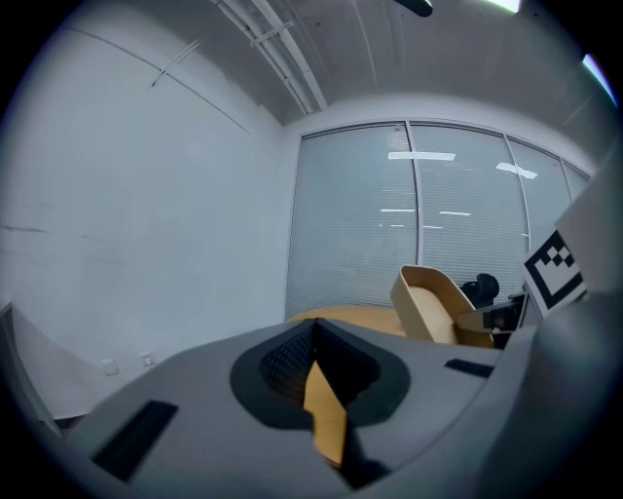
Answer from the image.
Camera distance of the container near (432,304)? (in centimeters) Approximately 20.0 cm.
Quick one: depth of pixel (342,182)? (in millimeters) Approximately 1112 mm.
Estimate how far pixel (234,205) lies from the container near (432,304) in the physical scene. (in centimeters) Approximately 115.6 cm.
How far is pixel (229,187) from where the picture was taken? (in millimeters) Approximately 902 mm.
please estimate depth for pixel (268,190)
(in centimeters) Approximately 125.8 cm.
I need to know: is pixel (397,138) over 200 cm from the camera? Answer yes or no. No.
